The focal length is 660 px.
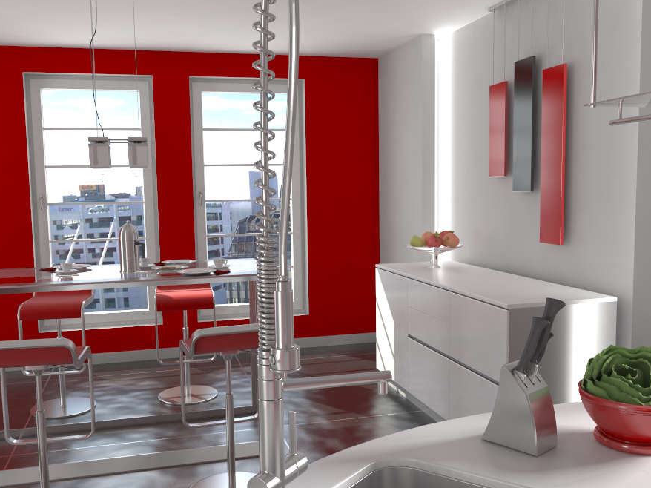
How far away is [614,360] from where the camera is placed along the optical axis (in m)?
1.46

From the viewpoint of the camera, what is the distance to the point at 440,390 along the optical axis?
12.7 feet

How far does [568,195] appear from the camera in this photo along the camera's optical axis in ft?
12.3

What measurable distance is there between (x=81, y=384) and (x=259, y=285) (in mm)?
4386

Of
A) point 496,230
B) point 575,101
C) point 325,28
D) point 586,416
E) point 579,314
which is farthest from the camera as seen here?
point 325,28

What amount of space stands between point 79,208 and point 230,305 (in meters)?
1.54

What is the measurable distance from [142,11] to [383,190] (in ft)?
8.60

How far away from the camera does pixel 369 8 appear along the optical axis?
14.2ft

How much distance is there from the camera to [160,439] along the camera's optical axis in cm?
380

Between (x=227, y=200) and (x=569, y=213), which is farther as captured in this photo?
(x=227, y=200)

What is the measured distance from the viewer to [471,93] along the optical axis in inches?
188

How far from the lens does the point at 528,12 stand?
160 inches

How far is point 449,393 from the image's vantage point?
3.75m

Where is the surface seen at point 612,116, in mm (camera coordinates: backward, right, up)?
(-3387, 1459, 645)

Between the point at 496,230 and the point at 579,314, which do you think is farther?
the point at 496,230

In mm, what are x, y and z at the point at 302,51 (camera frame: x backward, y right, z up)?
(-5612, -193, 1633)

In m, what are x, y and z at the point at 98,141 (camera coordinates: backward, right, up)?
(-3.45, -1.20, 0.54)

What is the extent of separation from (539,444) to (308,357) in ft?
14.2

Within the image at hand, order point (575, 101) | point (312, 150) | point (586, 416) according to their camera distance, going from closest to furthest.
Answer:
point (586, 416) < point (575, 101) < point (312, 150)

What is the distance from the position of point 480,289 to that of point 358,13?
6.81 feet

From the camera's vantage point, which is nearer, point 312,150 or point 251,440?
point 251,440

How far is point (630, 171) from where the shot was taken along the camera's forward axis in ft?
10.8

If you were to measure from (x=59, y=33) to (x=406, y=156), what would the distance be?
9.20 ft
